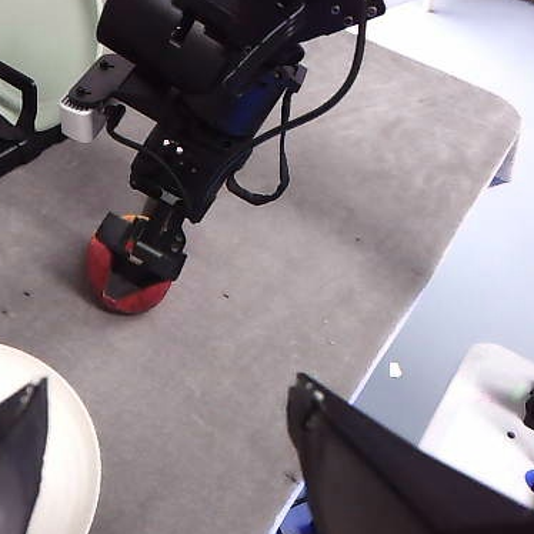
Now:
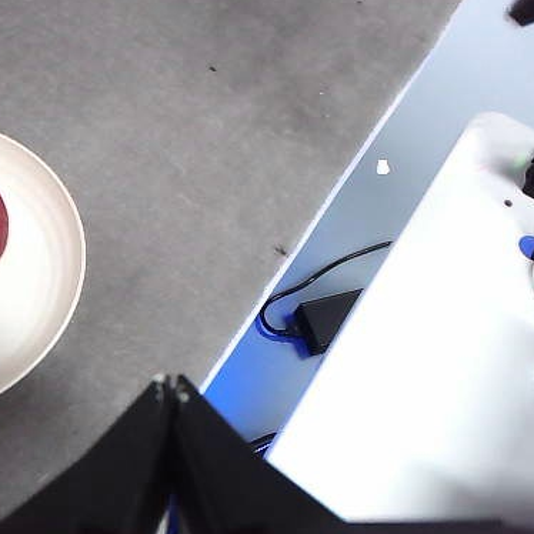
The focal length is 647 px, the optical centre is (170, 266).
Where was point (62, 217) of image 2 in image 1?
[80, 438]
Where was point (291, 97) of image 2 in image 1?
[298, 324]
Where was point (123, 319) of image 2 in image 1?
out of view
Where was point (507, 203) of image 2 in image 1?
[510, 435]
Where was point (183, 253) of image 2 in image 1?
[195, 477]
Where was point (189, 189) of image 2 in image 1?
[202, 410]
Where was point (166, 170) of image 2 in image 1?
[181, 391]
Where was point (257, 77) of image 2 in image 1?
[267, 305]
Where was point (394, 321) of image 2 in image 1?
out of view
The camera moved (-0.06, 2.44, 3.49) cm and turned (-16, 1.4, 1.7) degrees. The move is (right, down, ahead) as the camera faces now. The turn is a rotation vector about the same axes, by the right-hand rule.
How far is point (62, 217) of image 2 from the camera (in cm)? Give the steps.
In image 1: (80, 438)
Lens distortion: small
With the camera's turn undone = (80, 438) rotated by (16, -1.4, -1.7) degrees = (69, 256)
Shift in y = 256 - 217 = 39 px
Pixels from centre = 256 - 266 = -10 px
Depth = (focal length × move down - pixels from centre × move ahead) / shift = (647 × 2.44 - (-10) × 3.49) / 39 = (1578.68 - (-34.9)) / 39 = 1613.58 / 39 = 41.4 cm
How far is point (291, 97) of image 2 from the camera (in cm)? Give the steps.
In image 1: (298, 324)
Lens distortion: small
With the camera's turn undone = (298, 324) rotated by (16, -1.4, -1.7) degrees = (282, 138)
Shift in y = 138 - 97 = 41 px
Pixels from centre = 138 - 266 = -128 px
Depth = (focal length × move down - pixels from centre × move ahead) / shift = (647 × 2.44 - (-128) × 3.49) / 41 = (1578.68 - (-446.72)) / 41 = 2025.4 / 41 = 49.4 cm
